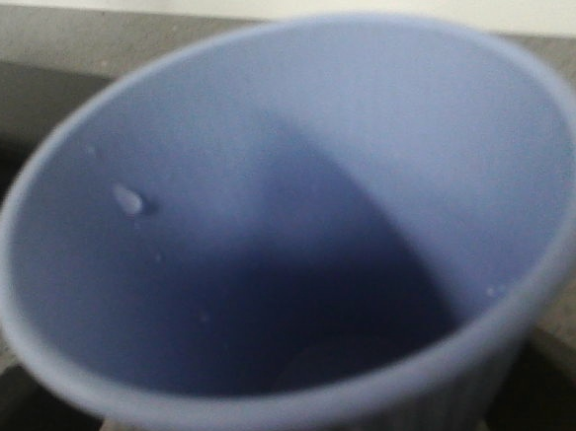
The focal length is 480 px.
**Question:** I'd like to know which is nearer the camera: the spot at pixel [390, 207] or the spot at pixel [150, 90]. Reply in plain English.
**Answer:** Comparing how far the spot at pixel [390, 207] and the spot at pixel [150, 90] are from the camera, the nearer is the spot at pixel [150, 90].

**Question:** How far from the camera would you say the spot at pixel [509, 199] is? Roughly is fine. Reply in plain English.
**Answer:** Looking through the camera, the spot at pixel [509, 199] is about 8 centimeters away.

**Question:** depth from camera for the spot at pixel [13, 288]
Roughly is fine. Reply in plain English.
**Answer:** From the lens, the spot at pixel [13, 288] is about 6 centimeters away.

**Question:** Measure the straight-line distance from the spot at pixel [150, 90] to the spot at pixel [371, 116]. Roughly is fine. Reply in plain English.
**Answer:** Taking depth into account, the spot at pixel [150, 90] and the spot at pixel [371, 116] are 5 centimeters apart.

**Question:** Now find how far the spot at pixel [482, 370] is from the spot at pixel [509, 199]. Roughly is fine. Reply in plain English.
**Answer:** The Euclidean distance from the spot at pixel [509, 199] to the spot at pixel [482, 370] measures 3 centimeters.

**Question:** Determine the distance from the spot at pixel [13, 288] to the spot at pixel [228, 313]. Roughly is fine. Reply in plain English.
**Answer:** The actual distance between the spot at pixel [13, 288] and the spot at pixel [228, 313] is close to 7 centimeters.

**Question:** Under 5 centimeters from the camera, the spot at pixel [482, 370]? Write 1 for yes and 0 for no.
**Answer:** 0

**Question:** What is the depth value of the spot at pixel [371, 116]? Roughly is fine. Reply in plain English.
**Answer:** The camera is separated from the spot at pixel [371, 116] by 10 centimeters.

